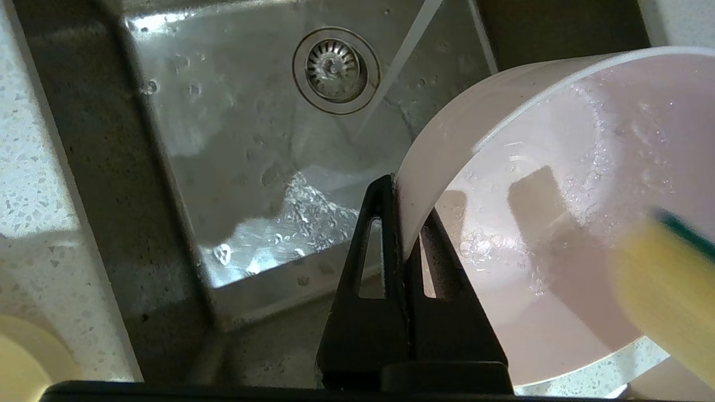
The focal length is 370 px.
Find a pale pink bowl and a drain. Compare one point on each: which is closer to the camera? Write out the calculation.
Pale pink bowl: pixel (559, 240), depth: about 18.8 cm
Drain: pixel (336, 70), depth: about 48.9 cm
Comparison: 18.8 < 48.9
Closer to the camera: pale pink bowl
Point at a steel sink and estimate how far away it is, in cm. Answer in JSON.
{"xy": [223, 167], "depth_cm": 44.2}
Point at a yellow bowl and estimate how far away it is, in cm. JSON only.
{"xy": [22, 357], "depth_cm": 17.4}
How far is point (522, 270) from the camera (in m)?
0.19
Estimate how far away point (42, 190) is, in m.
0.21
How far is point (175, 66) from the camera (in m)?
0.43
